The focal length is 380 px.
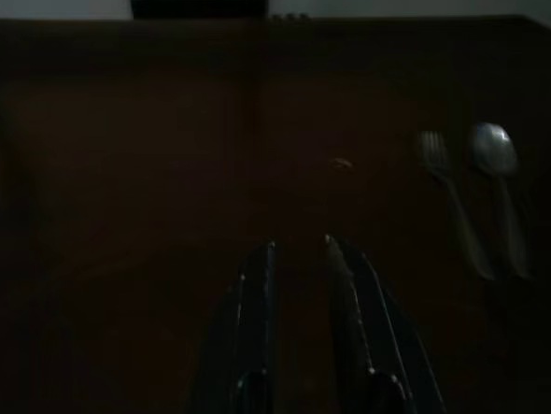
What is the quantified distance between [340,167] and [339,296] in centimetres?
23.3

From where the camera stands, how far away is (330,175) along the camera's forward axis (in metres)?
0.304

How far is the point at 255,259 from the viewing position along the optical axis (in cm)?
9.9

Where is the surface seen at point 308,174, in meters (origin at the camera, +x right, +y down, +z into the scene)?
(0.026, -0.026, 0.306)

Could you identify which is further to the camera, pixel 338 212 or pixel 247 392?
pixel 338 212

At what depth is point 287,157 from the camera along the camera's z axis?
0.318 m

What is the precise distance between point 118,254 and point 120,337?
59 mm

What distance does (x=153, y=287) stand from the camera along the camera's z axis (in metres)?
0.218

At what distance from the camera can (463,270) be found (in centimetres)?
23.5

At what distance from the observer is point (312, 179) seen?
0.303 metres

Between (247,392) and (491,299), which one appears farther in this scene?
(491,299)

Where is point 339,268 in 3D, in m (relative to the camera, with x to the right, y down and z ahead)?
(0.015, 0.015, 0.092)

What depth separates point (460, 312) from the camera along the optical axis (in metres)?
0.214

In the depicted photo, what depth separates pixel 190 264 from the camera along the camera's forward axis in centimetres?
23.1

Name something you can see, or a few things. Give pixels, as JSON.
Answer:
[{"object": "pale fork", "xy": [471, 244]}]

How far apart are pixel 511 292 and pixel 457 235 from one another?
0.154 feet

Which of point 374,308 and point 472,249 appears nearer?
point 374,308

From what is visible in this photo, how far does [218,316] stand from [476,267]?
21.1 centimetres
